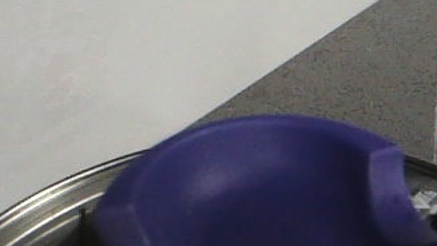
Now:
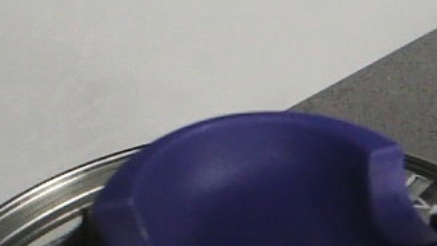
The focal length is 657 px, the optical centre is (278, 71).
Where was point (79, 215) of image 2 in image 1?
moved
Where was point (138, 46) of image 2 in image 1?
[104, 13]
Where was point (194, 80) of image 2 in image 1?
[166, 49]
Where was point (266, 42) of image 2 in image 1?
[237, 4]
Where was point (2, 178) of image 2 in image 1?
out of view
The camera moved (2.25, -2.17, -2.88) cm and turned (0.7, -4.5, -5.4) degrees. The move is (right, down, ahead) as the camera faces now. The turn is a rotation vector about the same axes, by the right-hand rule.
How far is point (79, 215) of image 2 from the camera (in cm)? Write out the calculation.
Same point in image 1: it moved, so can't triangulate
Depth by eye ~ 18.3 cm
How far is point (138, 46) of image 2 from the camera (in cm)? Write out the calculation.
Same point in image 1: (104, 13)
Lens distortion: small
With the camera's turn undone = (104, 13) rotated by (-0.7, 4.5, 5.4) degrees = (164, 9)
Shift in y = 9 - 46 = -37 px
Pixels from centre = 9 - 71 = -62 px
Depth = (focal length * move down - pixels from centre * move ahead) / shift = (657 * (-2.17) - (-62) * (-2.88)) / (-37) = (-1425.69 - 178.56) / (-37) = -1604.25 / (-37) = 43.4 cm
